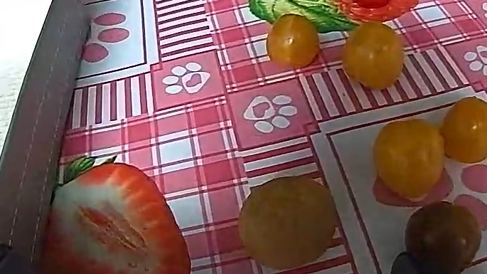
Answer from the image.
Prompt: If the dark brown fruit @ x=442, y=238 is handed over to where the tan round fruit @ x=288, y=220 sits, which way does it travel in the image, right or left?
Response: left

Prompt: Looking at a see-through print of this image from behind, is the tan round fruit @ x=288, y=220 to the right or left of the dark brown fruit @ x=442, y=238?
Response: right

